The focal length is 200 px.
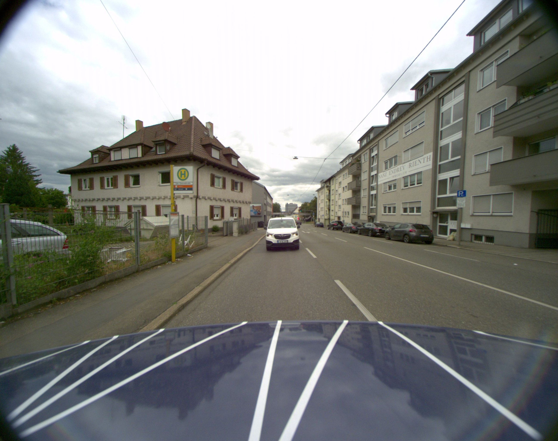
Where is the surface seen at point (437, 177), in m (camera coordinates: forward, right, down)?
(16.48, 13.27, -3.77)

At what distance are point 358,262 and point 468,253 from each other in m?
7.83

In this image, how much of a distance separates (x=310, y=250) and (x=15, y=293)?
9.72 m

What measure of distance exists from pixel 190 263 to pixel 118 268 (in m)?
2.35

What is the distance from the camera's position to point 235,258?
8485 mm

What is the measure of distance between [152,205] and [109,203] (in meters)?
6.31

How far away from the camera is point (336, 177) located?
48.0 m

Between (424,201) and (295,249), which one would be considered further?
(424,201)

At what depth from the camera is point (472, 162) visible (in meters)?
13.4

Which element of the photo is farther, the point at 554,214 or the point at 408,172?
the point at 408,172

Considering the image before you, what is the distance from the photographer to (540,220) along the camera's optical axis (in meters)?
10.2

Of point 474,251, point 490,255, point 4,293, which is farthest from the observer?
point 474,251

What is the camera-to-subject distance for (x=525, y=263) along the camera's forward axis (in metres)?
8.39

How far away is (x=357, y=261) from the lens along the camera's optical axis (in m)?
7.63

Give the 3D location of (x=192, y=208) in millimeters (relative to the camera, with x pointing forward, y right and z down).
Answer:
(15944, -7151, -1176)

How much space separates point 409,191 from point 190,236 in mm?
20850

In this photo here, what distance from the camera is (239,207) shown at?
22323 mm

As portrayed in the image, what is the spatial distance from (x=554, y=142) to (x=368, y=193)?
777 inches

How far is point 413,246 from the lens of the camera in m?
12.8

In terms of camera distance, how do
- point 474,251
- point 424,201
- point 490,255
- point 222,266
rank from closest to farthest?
point 222,266, point 490,255, point 474,251, point 424,201

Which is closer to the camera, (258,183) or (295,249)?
(295,249)

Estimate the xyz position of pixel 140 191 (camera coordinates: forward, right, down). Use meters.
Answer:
(17.75, -12.64, -2.85)

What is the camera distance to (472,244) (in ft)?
43.7
